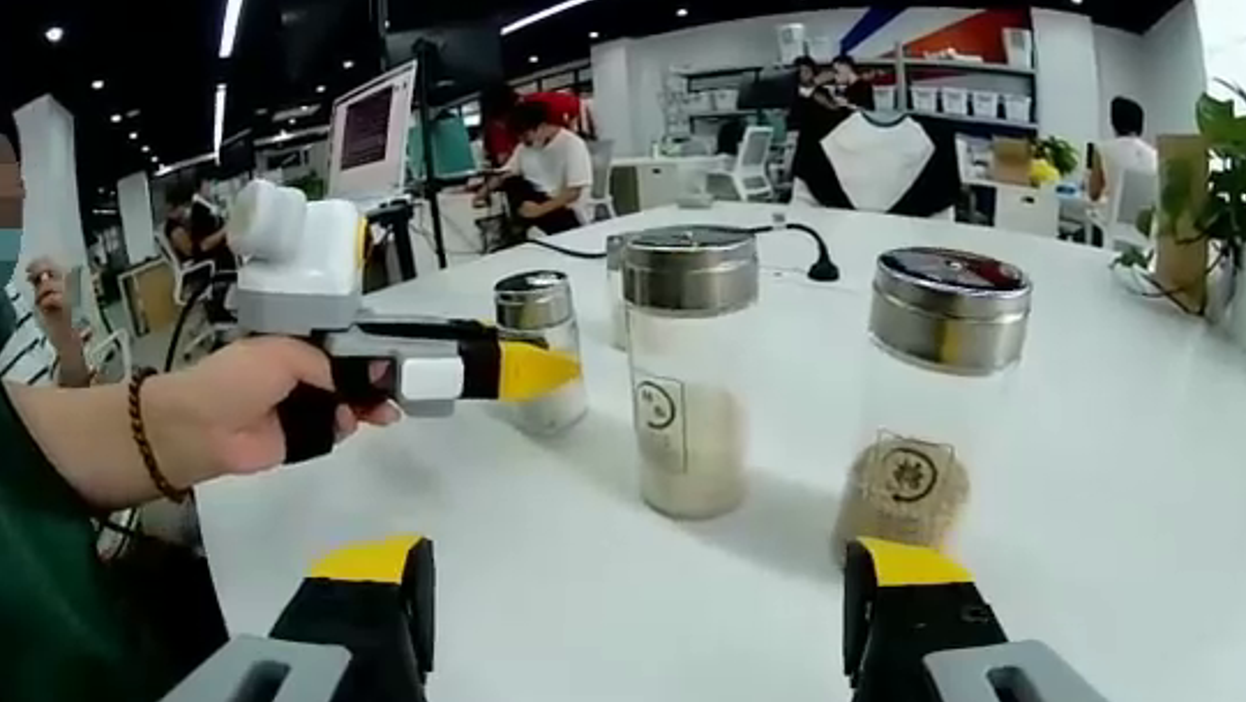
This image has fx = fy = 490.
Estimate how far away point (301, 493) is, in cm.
22.4
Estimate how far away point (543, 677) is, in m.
0.133
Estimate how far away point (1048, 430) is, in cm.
21.9
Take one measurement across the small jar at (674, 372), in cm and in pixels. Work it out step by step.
Real size: about 4.6 cm
Opposite edges: (631, 372), (748, 372)
Size in pixels = 748 - 631 = 117 px
